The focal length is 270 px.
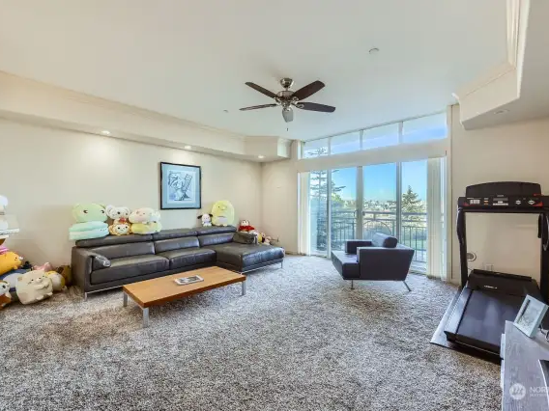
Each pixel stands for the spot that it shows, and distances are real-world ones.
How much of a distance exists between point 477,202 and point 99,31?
14.8 ft

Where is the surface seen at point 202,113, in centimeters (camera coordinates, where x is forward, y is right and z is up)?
(449, -120, 155)

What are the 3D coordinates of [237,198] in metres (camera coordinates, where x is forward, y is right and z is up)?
(6.57, -0.91, 0.18)

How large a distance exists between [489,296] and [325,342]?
6.80 feet

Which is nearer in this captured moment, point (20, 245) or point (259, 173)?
point (20, 245)

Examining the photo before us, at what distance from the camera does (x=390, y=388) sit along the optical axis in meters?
1.81

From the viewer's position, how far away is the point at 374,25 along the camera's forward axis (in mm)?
2237

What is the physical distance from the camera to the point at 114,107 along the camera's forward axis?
4.16 meters

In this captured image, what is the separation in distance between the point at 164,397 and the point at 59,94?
4.04m

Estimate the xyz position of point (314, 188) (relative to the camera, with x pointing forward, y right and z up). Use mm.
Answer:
(6289, 960, 403)

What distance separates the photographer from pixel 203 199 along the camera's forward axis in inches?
234

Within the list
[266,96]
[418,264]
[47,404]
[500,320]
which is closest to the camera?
[47,404]

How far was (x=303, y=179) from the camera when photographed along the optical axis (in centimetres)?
632

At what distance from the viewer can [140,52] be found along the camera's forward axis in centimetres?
272

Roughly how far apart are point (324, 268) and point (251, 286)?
1655 millimetres

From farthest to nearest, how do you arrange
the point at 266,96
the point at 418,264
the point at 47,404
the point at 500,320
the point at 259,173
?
1. the point at 259,173
2. the point at 418,264
3. the point at 266,96
4. the point at 500,320
5. the point at 47,404

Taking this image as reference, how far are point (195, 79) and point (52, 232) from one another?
3.19 m

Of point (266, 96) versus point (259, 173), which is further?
point (259, 173)

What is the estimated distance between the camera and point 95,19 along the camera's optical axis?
2257 mm

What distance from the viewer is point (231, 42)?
2527 mm

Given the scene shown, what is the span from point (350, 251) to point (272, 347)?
262 cm

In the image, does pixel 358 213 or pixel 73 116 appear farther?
pixel 358 213

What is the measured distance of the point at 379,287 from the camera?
389 centimetres
